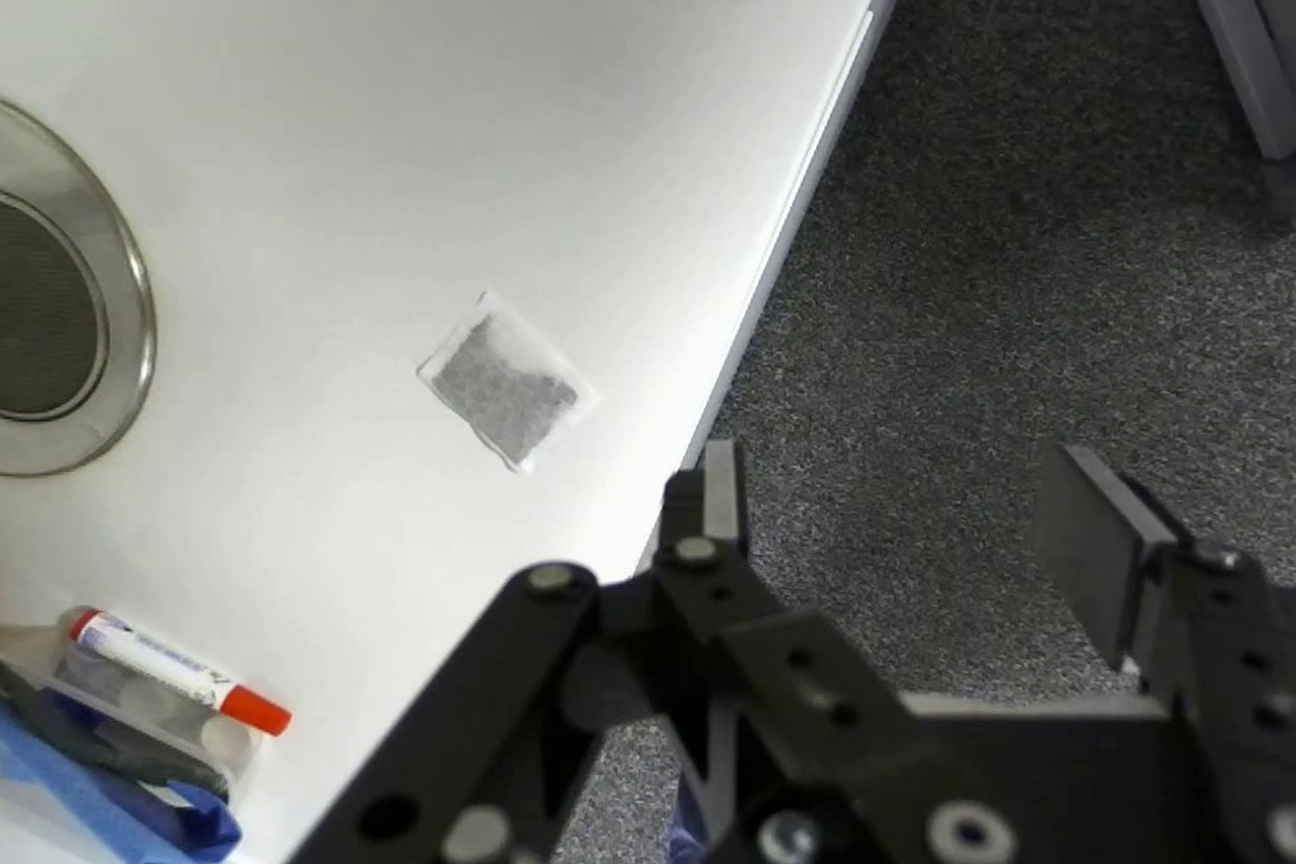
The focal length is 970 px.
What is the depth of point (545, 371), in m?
0.489
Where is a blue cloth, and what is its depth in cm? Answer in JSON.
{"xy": [178, 826], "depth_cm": 51.6}
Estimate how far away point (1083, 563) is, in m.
0.156
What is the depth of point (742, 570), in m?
0.121
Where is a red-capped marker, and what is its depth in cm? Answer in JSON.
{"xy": [101, 634], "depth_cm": 56.5}
